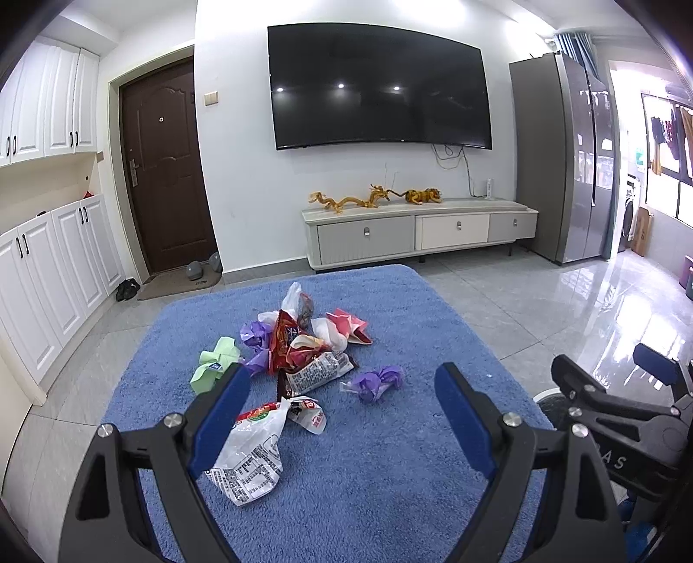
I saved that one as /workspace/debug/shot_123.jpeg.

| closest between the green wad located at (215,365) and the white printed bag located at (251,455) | the white printed bag |
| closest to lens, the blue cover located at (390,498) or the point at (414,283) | the blue cover located at (390,498) |
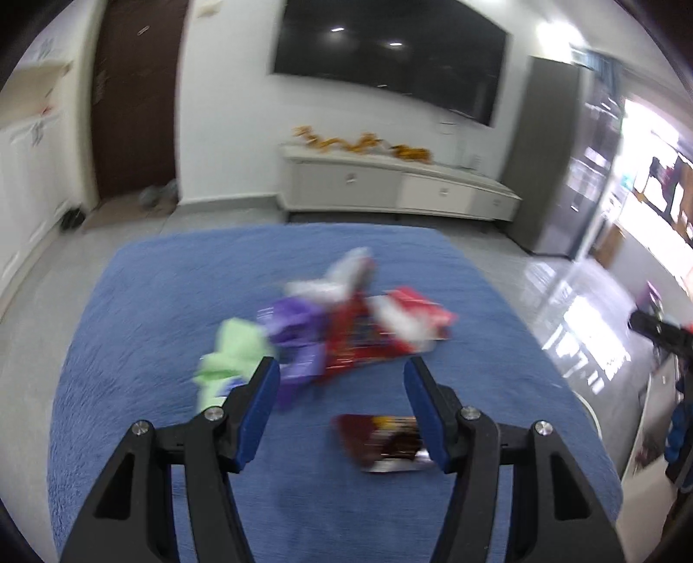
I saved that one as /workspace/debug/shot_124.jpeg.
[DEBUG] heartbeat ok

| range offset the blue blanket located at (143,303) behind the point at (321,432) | 6cm |
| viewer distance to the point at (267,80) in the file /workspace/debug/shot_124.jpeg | 101cm |
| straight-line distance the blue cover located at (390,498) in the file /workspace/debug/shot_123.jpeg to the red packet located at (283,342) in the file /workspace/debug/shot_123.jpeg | 23cm |
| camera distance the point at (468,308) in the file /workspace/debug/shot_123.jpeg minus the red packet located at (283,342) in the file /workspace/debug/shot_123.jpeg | 91cm |
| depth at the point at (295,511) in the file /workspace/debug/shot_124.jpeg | 13cm |
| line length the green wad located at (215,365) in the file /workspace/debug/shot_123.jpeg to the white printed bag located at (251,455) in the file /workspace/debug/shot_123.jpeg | 14cm |
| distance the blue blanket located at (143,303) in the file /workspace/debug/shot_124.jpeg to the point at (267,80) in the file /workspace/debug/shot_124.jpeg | 136cm |
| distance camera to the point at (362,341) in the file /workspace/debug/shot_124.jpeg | 22cm |
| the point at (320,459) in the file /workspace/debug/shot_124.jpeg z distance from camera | 16cm |
